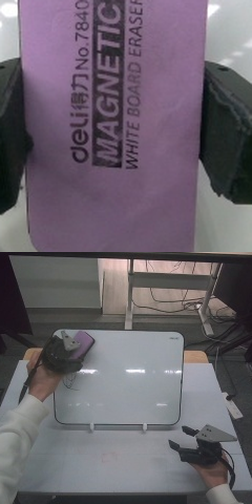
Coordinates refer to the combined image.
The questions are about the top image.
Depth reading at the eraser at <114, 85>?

Approx. 3.8 inches.

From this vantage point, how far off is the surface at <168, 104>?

Approx. 3.8 inches.

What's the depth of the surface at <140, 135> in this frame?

Approx. 3.9 inches.

